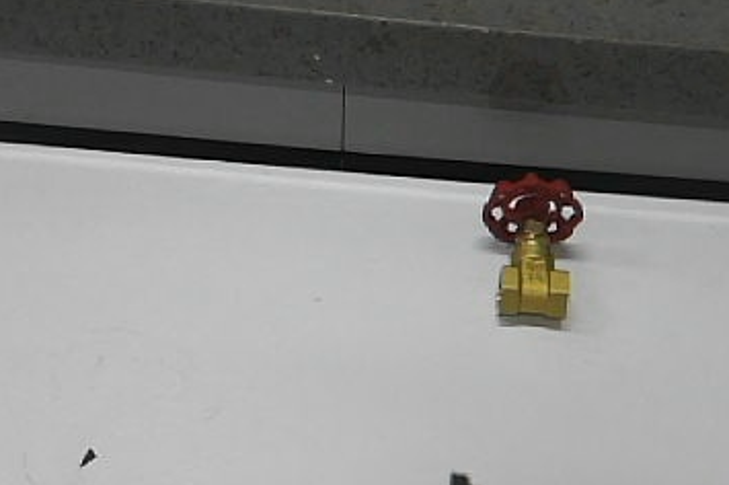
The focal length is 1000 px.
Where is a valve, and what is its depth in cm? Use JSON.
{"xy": [532, 212], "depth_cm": 52.6}
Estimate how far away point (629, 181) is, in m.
0.60
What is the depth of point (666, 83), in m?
0.54
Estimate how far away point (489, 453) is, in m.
0.44
